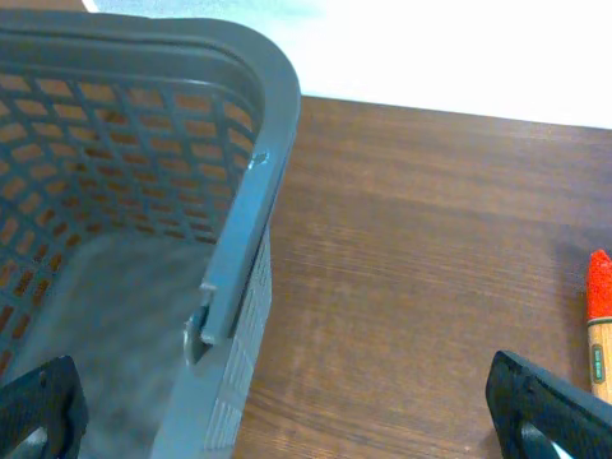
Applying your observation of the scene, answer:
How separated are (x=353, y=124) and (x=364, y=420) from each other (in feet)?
1.190

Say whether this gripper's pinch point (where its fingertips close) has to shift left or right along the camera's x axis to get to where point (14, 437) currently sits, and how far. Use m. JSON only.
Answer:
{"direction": "left", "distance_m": 0.048}

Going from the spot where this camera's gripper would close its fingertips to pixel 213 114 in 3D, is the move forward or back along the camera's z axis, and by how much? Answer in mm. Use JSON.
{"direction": "forward", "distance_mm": 167}

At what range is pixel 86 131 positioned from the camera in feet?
1.080

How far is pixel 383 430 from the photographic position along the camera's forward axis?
38.0 centimetres

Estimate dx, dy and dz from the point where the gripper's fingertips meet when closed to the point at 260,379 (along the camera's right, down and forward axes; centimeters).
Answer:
(-4.0, 11.4, 31.2)

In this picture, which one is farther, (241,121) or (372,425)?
(372,425)

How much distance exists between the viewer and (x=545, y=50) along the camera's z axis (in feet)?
1.522

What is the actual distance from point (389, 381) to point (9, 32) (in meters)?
0.408

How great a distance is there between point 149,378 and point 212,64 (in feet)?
0.943

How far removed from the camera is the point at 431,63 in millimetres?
509

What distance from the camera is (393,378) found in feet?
1.317

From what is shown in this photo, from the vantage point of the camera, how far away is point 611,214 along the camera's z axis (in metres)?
0.471

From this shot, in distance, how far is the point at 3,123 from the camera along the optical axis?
307 millimetres

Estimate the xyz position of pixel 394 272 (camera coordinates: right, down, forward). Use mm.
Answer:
(96, 46, 454)

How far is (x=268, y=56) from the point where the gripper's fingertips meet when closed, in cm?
17.6

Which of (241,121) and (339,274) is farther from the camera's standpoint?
(339,274)

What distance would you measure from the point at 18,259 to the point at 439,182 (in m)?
0.456

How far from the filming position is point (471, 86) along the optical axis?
52.5cm

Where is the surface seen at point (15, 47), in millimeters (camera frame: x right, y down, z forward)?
(-185, -116, 254)

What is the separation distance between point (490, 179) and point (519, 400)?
468mm

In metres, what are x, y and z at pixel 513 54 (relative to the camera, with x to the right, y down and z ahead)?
(0.234, -0.198, 0.476)

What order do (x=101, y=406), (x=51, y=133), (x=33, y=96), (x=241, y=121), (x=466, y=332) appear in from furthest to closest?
1. (x=466, y=332)
2. (x=101, y=406)
3. (x=51, y=133)
4. (x=33, y=96)
5. (x=241, y=121)

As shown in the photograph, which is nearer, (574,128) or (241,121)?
(241,121)

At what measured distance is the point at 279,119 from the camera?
0.646 feet

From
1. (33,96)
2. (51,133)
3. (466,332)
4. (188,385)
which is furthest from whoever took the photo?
(466,332)

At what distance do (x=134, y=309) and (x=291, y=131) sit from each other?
0.300m
